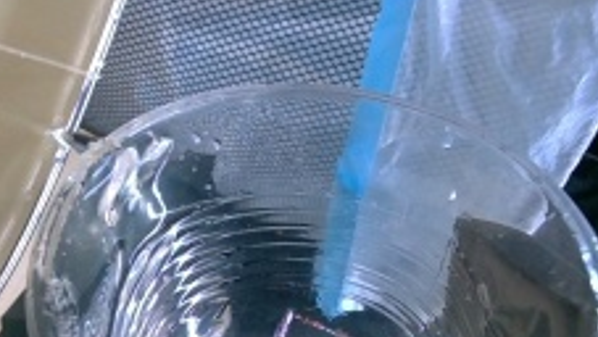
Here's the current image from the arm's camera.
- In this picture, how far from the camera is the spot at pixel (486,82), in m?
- 0.229 metres.
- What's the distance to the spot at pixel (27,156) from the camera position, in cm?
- 11.5 centimetres.
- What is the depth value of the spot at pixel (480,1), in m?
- 0.229 metres.
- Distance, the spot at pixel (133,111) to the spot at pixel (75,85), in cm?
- 18.0 centimetres.
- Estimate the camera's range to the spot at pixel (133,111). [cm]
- 29.3 centimetres.
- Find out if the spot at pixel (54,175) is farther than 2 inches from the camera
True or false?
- True.
